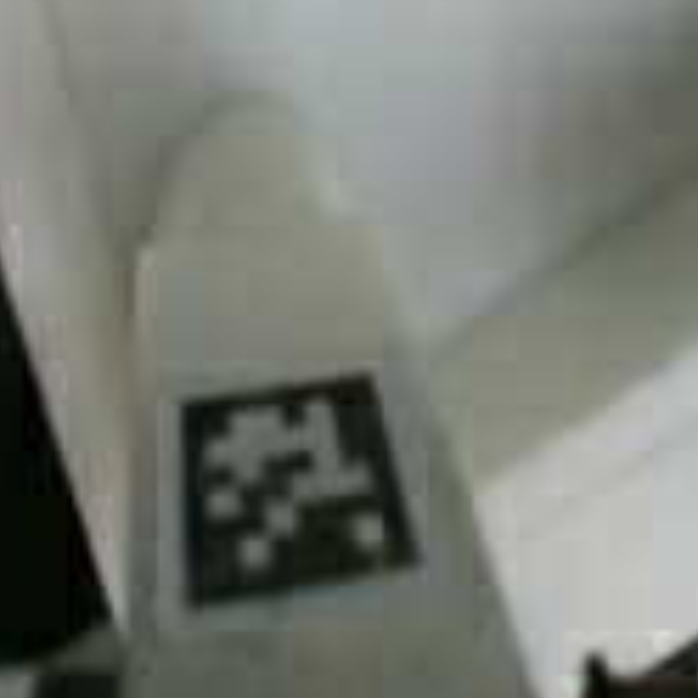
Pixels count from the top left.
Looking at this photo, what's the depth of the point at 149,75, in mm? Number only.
132
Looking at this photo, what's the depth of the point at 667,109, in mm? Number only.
146
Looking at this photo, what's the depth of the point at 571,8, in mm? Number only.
140
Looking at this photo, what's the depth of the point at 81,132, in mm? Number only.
133
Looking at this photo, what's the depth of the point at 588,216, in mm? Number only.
149
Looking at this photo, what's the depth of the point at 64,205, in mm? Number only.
116
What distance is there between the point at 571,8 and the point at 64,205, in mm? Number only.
79
